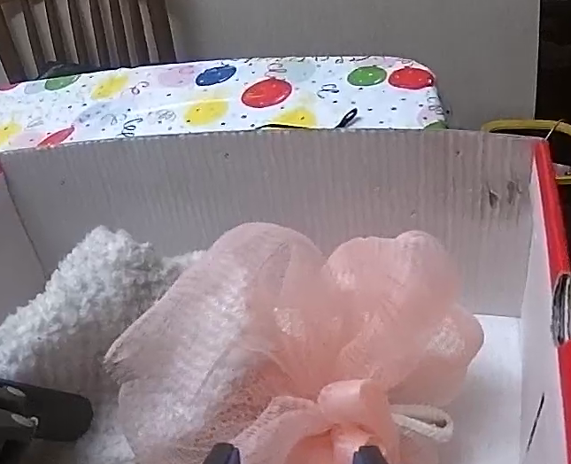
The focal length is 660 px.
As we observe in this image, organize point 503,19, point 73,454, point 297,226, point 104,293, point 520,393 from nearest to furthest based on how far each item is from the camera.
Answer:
point 73,454 → point 104,293 → point 520,393 → point 297,226 → point 503,19

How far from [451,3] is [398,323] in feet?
3.71

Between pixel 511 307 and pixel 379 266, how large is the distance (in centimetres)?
11.5

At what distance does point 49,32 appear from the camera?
130.0 cm

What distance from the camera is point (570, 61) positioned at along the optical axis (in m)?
2.14

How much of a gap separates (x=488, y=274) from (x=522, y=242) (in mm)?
25

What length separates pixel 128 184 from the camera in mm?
318

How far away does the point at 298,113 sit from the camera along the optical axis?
0.52 m

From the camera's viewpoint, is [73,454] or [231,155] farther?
[231,155]

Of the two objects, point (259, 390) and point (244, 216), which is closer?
point (259, 390)

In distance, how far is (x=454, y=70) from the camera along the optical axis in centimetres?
129.7

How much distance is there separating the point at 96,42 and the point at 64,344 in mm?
1211

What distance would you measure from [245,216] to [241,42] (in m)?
1.06

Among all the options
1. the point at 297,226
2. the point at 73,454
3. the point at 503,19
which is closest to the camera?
the point at 73,454

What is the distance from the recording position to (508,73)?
1287mm

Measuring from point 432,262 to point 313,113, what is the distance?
0.30 meters

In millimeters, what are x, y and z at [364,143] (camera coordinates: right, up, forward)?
(33, 38, 279)

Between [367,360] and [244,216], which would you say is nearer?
[367,360]

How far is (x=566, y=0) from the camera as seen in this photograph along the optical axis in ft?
8.28

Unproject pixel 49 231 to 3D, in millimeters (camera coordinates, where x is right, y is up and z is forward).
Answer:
(-129, 2, 347)

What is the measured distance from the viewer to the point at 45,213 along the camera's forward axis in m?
0.34

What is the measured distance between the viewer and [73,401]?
0.668 feet

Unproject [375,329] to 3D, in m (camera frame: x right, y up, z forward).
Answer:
(0.031, -0.033, 0.224)
